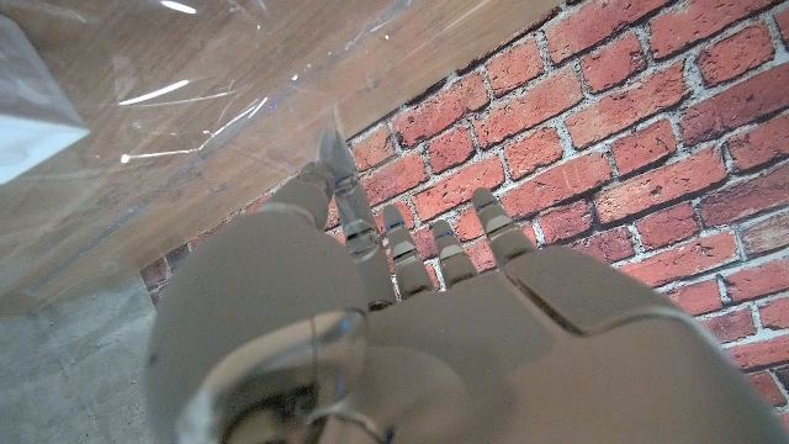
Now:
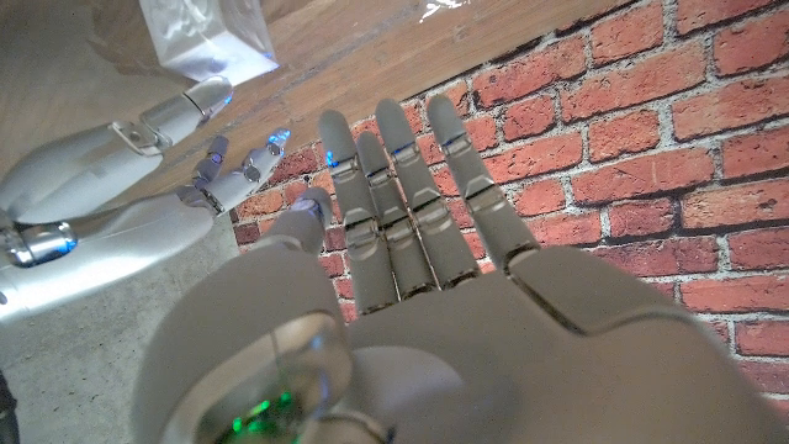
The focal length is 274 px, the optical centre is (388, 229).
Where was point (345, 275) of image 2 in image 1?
hidden
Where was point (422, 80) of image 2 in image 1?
[346, 130]
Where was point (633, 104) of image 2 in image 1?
[534, 124]
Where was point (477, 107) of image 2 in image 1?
[403, 147]
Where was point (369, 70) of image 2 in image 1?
[285, 131]
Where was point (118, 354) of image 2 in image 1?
out of view
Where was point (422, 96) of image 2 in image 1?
[349, 144]
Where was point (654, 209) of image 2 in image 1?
[574, 211]
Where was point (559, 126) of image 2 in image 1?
[478, 152]
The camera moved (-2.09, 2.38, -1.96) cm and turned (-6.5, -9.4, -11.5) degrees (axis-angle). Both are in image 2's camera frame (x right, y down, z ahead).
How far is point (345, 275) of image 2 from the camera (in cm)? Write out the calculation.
Match in image 1: hidden, so can't triangulate
Estimated depth ≈ 76.2 cm
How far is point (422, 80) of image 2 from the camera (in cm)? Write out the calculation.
Match in image 1: (346, 130)
Lens distortion: small, but non-square pixels can throw off triangulation
Estimated depth ≈ 50.0 cm
